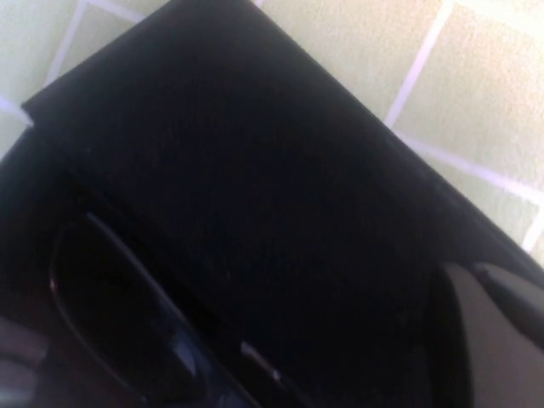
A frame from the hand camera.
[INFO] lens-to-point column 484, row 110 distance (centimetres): 15.9
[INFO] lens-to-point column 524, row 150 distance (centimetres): 15.6
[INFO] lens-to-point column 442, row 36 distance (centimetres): 16.2
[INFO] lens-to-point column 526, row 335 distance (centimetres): 8.7
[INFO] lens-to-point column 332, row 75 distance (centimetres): 16.8
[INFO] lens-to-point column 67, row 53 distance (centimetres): 18.4
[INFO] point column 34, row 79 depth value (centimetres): 18.6
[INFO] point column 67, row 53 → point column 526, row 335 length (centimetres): 16.9
